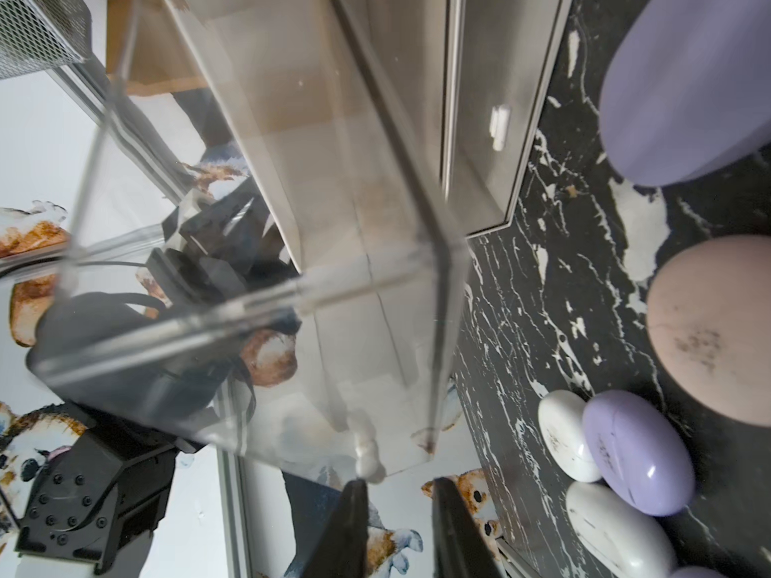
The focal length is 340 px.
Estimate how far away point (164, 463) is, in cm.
25.9
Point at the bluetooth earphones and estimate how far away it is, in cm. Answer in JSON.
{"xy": [763, 332], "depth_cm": 8.3}
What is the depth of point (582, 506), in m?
0.19
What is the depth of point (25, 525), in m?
0.22
